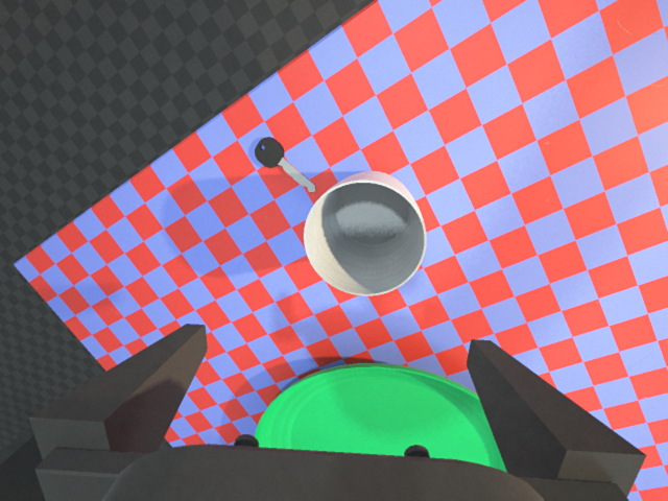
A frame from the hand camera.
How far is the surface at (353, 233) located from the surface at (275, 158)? 7.9 cm
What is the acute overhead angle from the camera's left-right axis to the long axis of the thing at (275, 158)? 39°
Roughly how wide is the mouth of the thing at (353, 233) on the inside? 6.4 cm
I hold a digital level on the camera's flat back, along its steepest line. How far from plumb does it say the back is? 66°
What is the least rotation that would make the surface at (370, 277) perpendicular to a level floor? 3°
